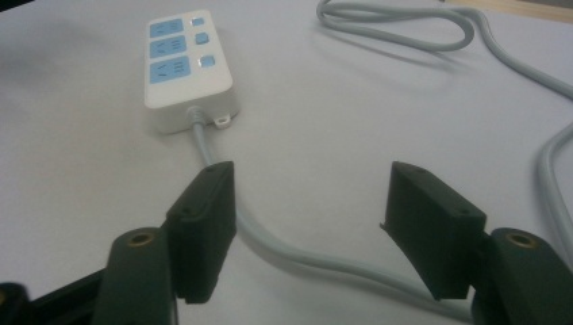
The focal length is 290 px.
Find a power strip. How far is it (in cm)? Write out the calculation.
Pixel: (188, 73)
Opposite edges: (145, 83), (227, 65)
Size in the image = √((227 - 145)² + (83 - 65)²) = 84 px
Physical size ≈ 6.9 cm
Distance from the camera = focal length · physical size / size in the image = 290 · 6.9 / 84 = 23.8 cm
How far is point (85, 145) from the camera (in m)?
0.24
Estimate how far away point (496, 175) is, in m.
0.20
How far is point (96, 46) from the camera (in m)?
0.35
